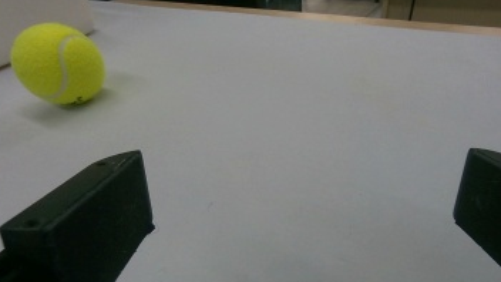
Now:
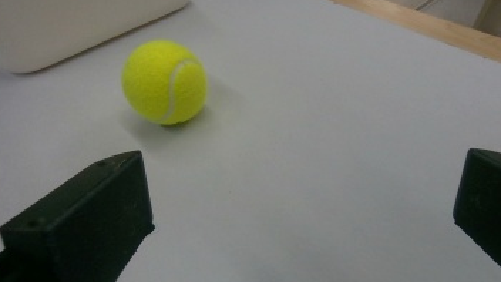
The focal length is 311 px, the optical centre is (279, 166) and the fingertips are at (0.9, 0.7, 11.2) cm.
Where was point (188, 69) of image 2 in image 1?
[77, 41]
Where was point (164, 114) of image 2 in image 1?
[59, 86]
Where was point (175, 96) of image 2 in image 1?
[67, 65]
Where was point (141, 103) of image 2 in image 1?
[32, 76]
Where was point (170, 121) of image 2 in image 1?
[67, 97]
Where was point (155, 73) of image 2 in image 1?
[42, 44]
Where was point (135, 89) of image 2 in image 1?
[24, 62]
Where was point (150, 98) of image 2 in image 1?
[40, 69]
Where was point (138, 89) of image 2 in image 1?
[27, 61]
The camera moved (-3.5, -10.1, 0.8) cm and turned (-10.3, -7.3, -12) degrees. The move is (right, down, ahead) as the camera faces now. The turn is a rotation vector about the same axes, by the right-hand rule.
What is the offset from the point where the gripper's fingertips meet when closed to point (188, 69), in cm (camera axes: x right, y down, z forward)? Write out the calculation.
Same point in image 1: (77, 41)
Lens distortion: small
With the camera's turn undone = (77, 41) rotated by (10.3, 7.3, 12) degrees = (148, -56)
Shift in y = -56 − 69 = -125 px
Pixels from centre = -56 − 166 = -222 px
Depth = (focal length × move down − pixels from centre × move ahead) / shift = (311 × (-10.1) − (-222) × 0.8) / (-125) = (-3141.1 − (-177.6)) / (-125) = -2963.5 / (-125) = 23.7 cm
Right of the camera = (x − centre x) × depth / focal length = (188 − 279) × 23.7 / 311 = -6.9 cm
Down from the camera = (y − centre y) × depth / focal length = (69 − 166) × 23.7 / 311 = -7.4 cm
Offset = (right, down, depth) − fingertips = (-6.9, -7.4, 23.7) − (0.9, 0.7, 11.2) = (-7.8, -8.1, 12.5) cm
If I closed now, would that point be between the fingertips? no
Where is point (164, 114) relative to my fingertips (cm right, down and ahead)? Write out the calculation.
Same point in image 1: (59, 86)
Lens distortion: small
With the camera's turn undone = (59, 86) rotated by (10.3, 7.3, 12) degrees = (126, -9)
Shift in y = -9 − 114 = -123 px
Pixels from centre = -9 − 166 = -175 px
Depth = (focal length × move down − pixels from centre × move ahead) / shift = (311 × (-10.1) − (-175) × 0.8) / (-123) = (-3141.1 − (-140)) / (-123) = -3001.1 / (-123) = 24.4 cm
Right of the camera = (x − centre x) × depth / focal length = (164 − 279) × 24.4 / 311 = -9.0 cm
Down from the camera = (y − centre y) × depth / focal length = (114 − 166) × 24.4 / 311 = -4.1 cm
Offset = (right, down, depth) − fingertips = (-9.0, -4.1, 24.4) − (0.9, 0.7, 11.2) = (-9.9, -4.8, 13.2) cm
If I closed now, would that point be between the fingertips? no
